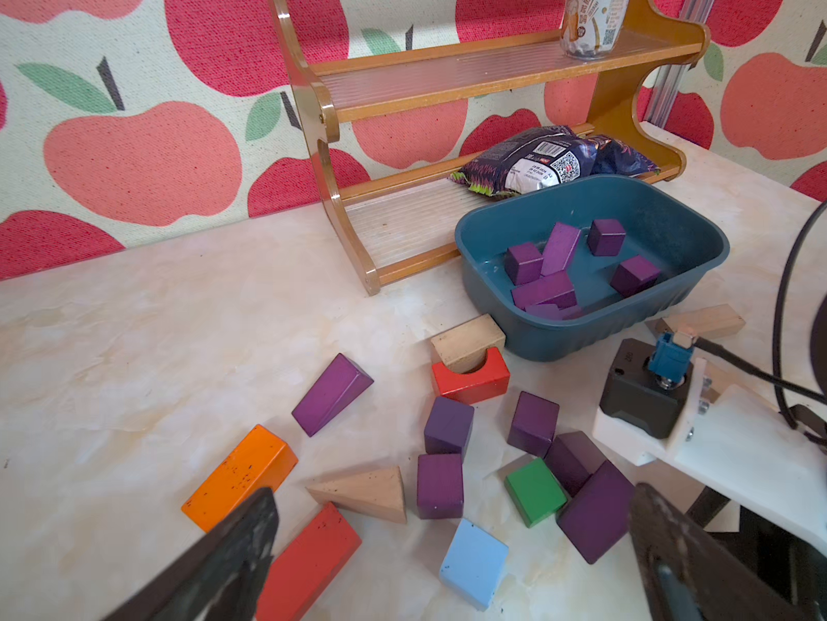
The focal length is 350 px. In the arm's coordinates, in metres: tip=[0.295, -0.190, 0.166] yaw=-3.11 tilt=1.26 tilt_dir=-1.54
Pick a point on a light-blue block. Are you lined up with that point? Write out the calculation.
Light-blue block: pixel (477, 552)
Spot straight below the gripper: (448, 586)
Error right in the image: about 0.016 m
Error up in the image: about 0.013 m
Image right, in the arm's axes = (cos(yaw), sin(yaw)) = (cos(-3.11), sin(-3.11)) = (-1.000, -0.032)
Image up, in the arm's axes = (-sin(yaw), cos(yaw)) = (0.032, -1.000)
Move = error right * image right + error up * image up = 0.016 * (-1.000, -0.032) + 0.013 * (0.032, -1.000) = (-0.016, -0.014) m
Goal = tip + move = (0.295, -0.190) + (-0.016, -0.014) = (0.279, -0.204) m
Distance to move = sqrt((-0.016)^2 + (-0.014)^2) = 0.021 m
Lined up (within 0.02 m)? 0.021 >= 0.02, so no
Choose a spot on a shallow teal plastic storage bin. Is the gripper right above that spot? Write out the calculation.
Shallow teal plastic storage bin: pixel (670, 234)
Spot straight below the gripper: (448, 586)
Error right in the image: about 0.239 m
Error up in the image: about 0.280 m
Image right, in the arm's axes = (cos(yaw), sin(yaw)) = (cos(-3.11), sin(-3.11)) = (-1.000, -0.032)
Image up, in the arm's axes = (-sin(yaw), cos(yaw)) = (0.032, -1.000)
Move = error right * image right + error up * image up = 0.239 * (-1.000, -0.032) + 0.280 * (0.032, -1.000) = (-0.230, -0.288) m
Goal = tip + move = (0.295, -0.190) + (-0.230, -0.288) = (0.065, -0.478) m
Distance to move = sqrt((-0.230)^2 + (-0.288)^2) = 0.369 m
Lined up (within 0.02 m)? 0.369 >= 0.02, so no
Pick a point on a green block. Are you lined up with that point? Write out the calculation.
Green block: pixel (532, 486)
Spot straight below the gripper: (448, 586)
Error right in the image: about 0.057 m
Error up in the image: about 0.052 m
Image right, in the arm's axes = (cos(yaw), sin(yaw)) = (cos(-3.11), sin(-3.11)) = (-1.000, -0.032)
Image up, in the arm's axes = (-sin(yaw), cos(yaw)) = (0.032, -1.000)
Move = error right * image right + error up * image up = 0.057 * (-1.000, -0.032) + 0.052 * (0.032, -1.000) = (-0.055, -0.054) m
Goal = tip + move = (0.295, -0.190) + (-0.055, -0.054) = (0.240, -0.244) m
Distance to move = sqrt((-0.055)^2 + (-0.054)^2) = 0.077 m
Lined up (within 0.02 m)? 0.077 >= 0.02, so no
